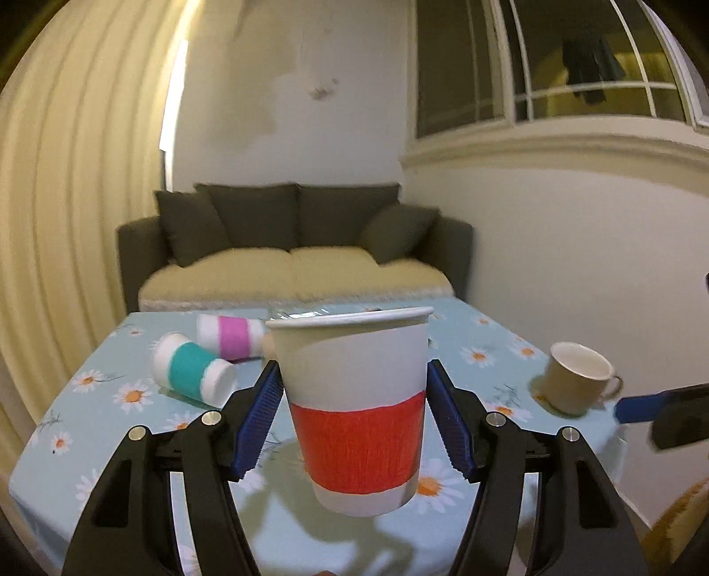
| the spot at pixel (463, 275) z distance from camera | 40 inches. |
| the flowered tablecloth at (488, 355)–the teal-banded cup at (191, 372) distance | 17 inches. |
| closer to camera (the spot at pixel (169, 368) vs the flowered tablecloth at (488, 355)) | The spot at pixel (169, 368). |
| depth excess of the pink-banded cup at (233, 335) over the teal-banded cup at (191, 372) | 4 inches. |
| lens-to-spot at pixel (430, 258) distance | 43 inches. |
| the spot at pixel (189, 131) vs the spot at pixel (319, 396) depth delta | 40 inches. |
| estimated depth of the spot at pixel (556, 137) | 21 inches. |
